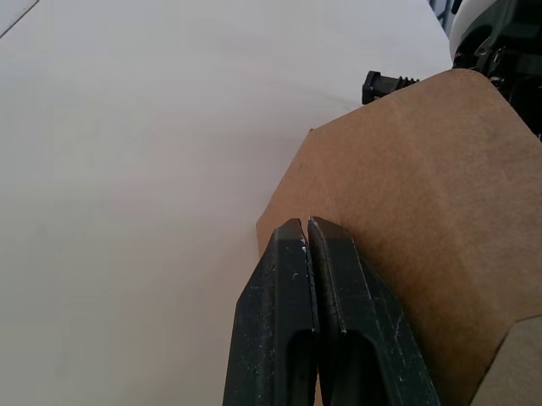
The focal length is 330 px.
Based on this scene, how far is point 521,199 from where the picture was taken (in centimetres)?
6.7

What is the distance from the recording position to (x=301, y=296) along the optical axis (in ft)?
0.209

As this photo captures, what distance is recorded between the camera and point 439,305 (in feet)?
0.216

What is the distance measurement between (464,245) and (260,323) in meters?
0.042

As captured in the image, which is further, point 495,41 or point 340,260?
point 495,41

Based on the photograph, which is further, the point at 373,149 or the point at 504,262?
the point at 373,149

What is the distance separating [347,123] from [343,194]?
0.021 m

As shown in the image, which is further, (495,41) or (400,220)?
(495,41)

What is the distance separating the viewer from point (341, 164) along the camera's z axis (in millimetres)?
96

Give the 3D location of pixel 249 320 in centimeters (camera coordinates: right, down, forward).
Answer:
(-0.4, 2.2, 6.2)

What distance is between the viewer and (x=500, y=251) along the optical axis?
63 millimetres

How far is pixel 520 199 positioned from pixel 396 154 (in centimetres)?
2.7

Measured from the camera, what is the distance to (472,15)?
127mm

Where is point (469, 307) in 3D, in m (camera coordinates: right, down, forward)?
(0.037, 0.020, 0.061)

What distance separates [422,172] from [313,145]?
40 millimetres

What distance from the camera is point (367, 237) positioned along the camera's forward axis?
0.086 meters

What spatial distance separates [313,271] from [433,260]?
0.026 m

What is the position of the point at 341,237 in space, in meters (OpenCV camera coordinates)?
(0.018, 0.009, 0.083)

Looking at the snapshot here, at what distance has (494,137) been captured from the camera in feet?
0.245

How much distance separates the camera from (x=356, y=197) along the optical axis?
9.0 centimetres
